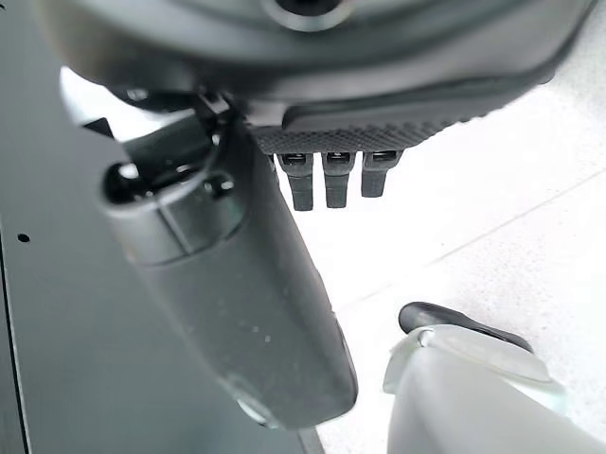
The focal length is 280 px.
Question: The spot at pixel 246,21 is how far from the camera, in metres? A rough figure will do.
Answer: 0.05 metres

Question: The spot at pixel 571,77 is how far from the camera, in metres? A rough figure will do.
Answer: 0.42 metres

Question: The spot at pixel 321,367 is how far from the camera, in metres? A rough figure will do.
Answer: 0.08 metres

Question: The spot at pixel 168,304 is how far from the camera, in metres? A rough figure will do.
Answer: 0.06 metres

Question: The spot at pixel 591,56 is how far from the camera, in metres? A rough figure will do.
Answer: 0.41 metres

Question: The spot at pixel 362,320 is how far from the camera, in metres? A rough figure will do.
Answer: 0.50 metres

